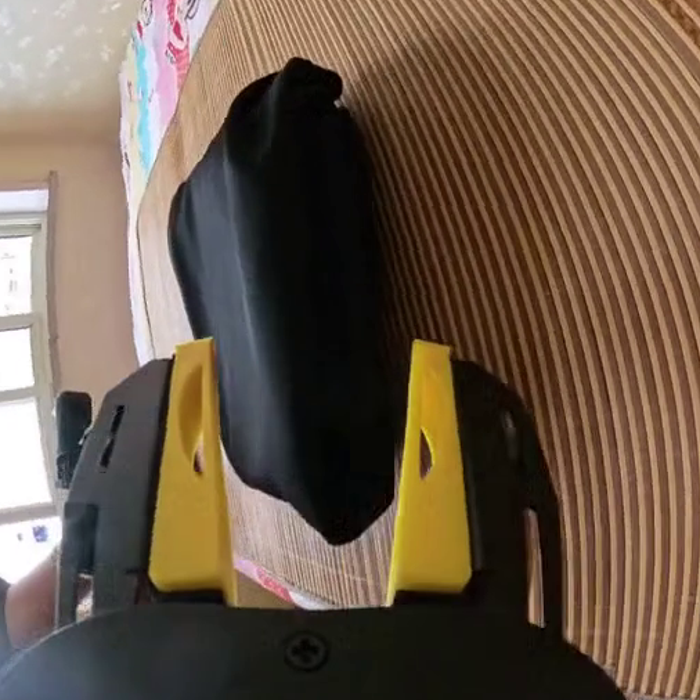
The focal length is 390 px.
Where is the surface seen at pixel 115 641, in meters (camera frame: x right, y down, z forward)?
(-0.032, 0.042, 0.040)

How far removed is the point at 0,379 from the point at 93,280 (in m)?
0.576

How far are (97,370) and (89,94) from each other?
1053 mm

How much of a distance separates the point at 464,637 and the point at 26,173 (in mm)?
1871

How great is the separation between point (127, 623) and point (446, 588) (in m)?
0.052

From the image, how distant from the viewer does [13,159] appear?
1.102 meters

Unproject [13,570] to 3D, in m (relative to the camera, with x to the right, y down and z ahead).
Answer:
(-1.355, 0.915, 1.050)

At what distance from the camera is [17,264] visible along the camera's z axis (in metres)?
1.255

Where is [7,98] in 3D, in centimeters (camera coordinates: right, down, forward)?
(-123.9, -95.3, 89.6)

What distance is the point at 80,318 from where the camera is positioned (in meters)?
1.197

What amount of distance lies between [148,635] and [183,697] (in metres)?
0.011

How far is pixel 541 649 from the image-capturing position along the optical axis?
4.5 centimetres

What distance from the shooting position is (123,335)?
127.3 centimetres

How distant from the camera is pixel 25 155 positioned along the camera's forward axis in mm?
1134

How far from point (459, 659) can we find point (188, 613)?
0.039 metres

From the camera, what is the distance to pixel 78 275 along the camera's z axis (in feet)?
3.985

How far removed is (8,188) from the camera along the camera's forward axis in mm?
1091

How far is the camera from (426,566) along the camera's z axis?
0.063 m
